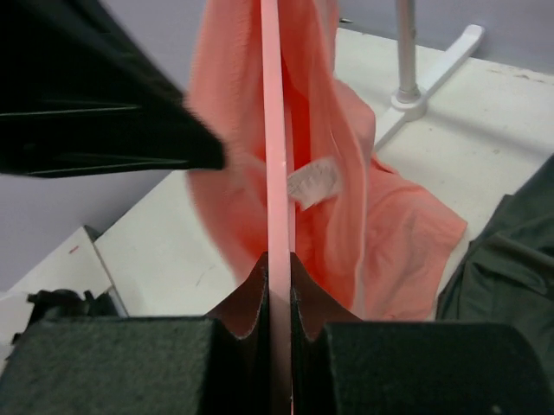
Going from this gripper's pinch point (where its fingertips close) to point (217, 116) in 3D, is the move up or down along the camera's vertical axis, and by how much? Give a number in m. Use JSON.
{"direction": "up", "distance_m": 0.057}

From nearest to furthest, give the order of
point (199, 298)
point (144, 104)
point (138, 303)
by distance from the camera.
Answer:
1. point (144, 104)
2. point (199, 298)
3. point (138, 303)

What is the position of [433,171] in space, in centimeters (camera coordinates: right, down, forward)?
(21.2, -5.9, 48.1)

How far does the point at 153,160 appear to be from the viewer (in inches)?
5.30

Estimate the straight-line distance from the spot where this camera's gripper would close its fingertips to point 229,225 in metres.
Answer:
0.03

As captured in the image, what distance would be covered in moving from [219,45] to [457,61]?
1.825 feet

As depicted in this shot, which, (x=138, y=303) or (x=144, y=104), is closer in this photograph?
(x=144, y=104)

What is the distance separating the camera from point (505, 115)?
0.49 metres

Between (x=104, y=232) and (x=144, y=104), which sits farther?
(x=104, y=232)

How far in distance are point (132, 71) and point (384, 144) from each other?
0.47 meters

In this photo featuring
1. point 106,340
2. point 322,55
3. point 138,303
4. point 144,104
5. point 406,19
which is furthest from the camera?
point 138,303

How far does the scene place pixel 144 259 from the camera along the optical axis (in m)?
0.59

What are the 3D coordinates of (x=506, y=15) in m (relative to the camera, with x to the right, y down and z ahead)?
(0.345, -0.306, 0.520)

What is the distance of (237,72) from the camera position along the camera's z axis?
0.453ft

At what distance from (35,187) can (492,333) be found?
73.7 cm

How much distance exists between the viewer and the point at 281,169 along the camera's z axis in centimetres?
11.0

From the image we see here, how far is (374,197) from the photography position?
0.47 meters

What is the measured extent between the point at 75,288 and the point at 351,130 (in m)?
0.62

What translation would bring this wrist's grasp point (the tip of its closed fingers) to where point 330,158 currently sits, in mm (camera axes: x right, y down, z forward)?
(25, -45, 23)

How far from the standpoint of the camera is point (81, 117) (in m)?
0.12

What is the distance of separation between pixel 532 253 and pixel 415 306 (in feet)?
0.44

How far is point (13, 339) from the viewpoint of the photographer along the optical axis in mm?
368

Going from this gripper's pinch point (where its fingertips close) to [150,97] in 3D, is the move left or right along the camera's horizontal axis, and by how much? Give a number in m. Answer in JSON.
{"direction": "left", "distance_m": 0.046}

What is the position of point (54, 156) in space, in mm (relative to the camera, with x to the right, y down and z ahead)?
(-90, -22, 132)

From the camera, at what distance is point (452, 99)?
21.17 inches

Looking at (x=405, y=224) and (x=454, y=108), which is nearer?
(x=405, y=224)
